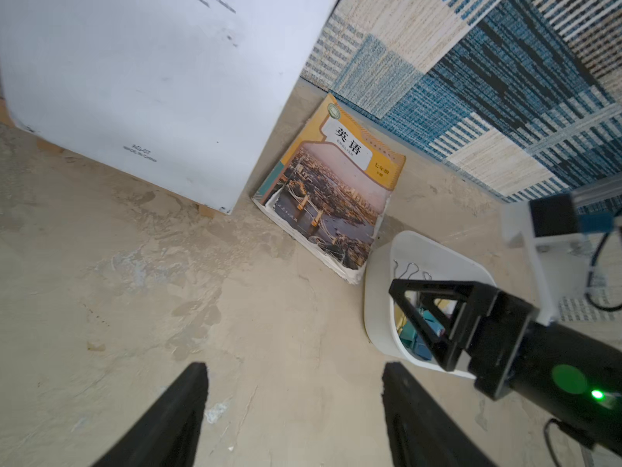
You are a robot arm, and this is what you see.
[request] What's the z-distance of point (325, 410) from the camera?
[reply] Approx. 306 millimetres.
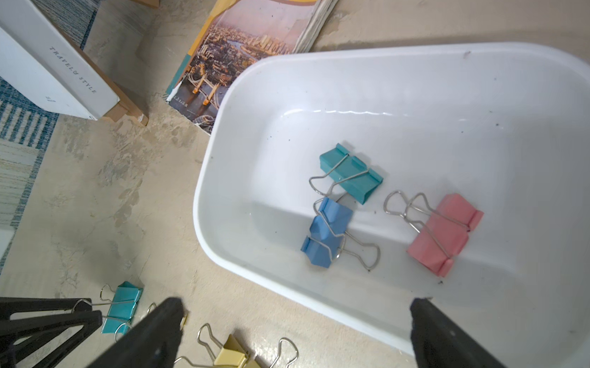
[request] What's the z-distance of point (284, 190) from the camera?
[reply] Approx. 244 millimetres.
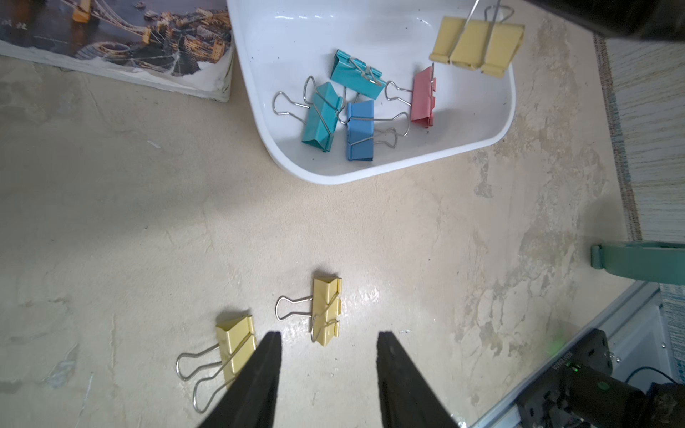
[request] What's the z-distance of point (441, 376) from the camera?
[reply] Approx. 277 millimetres.
